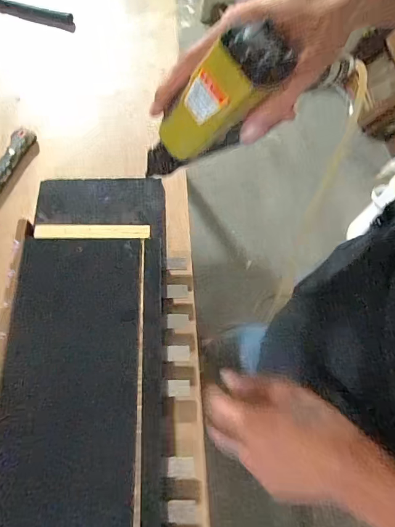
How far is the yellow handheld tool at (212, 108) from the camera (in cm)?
26.4
